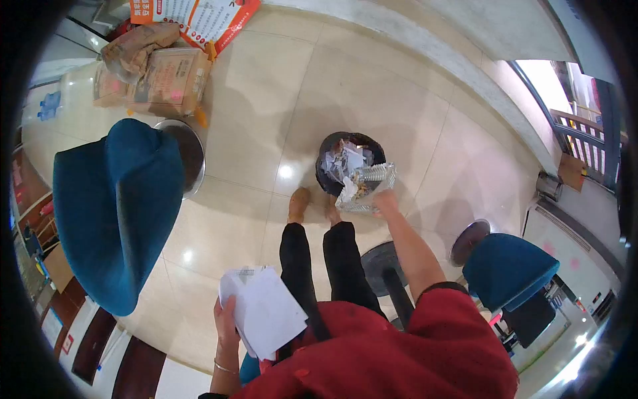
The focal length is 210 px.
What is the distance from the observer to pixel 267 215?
3.643 feet

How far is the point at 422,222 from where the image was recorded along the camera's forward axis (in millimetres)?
1207

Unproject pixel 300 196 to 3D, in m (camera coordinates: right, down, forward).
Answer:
(-0.110, 0.009, 1.033)

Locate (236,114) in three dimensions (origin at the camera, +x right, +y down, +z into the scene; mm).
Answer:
(-421, -391, 889)

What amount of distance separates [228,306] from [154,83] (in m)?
0.985

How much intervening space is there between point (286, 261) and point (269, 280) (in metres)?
0.385

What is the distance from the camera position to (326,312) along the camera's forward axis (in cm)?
44.6

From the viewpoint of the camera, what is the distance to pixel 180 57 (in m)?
0.591

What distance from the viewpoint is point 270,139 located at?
95.2 centimetres

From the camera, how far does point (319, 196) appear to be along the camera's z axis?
1.083 m

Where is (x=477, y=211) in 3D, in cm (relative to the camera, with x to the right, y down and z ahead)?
(118.1, 13.2, 122.4)

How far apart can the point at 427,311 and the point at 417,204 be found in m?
1.038

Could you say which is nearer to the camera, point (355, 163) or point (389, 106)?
point (355, 163)

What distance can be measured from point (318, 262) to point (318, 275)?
0.193 ft

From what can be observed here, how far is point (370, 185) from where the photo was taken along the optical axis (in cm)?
70.2

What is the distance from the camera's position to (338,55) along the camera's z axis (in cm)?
79.9

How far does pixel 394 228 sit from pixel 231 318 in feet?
1.389

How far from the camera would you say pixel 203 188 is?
105.9 centimetres

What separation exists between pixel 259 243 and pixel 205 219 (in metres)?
0.385
